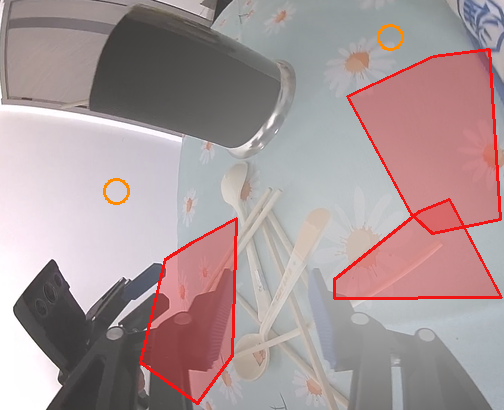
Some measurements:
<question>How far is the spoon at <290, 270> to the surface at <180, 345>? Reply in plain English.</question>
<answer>Around 8.7 cm, point to point.</answer>
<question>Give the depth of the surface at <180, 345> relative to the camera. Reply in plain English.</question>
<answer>The depth is 6.4 cm.</answer>
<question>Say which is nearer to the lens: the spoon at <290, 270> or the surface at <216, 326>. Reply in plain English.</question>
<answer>the surface at <216, 326></answer>
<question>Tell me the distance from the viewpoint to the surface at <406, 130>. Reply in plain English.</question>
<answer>It's roughly 10.3 cm from the lens.</answer>
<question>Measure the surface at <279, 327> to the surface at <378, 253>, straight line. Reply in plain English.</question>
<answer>9.5 cm or so.</answer>
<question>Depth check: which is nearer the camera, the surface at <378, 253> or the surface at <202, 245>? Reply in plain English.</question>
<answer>That's the surface at <378, 253>.</answer>
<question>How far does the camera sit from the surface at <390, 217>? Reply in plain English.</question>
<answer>Somewhere near 10.6 cm.</answer>
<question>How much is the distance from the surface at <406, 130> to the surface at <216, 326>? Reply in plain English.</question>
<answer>Around 13.5 cm.</answer>
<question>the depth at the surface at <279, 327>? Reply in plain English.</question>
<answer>It's about 15.7 cm away.</answer>
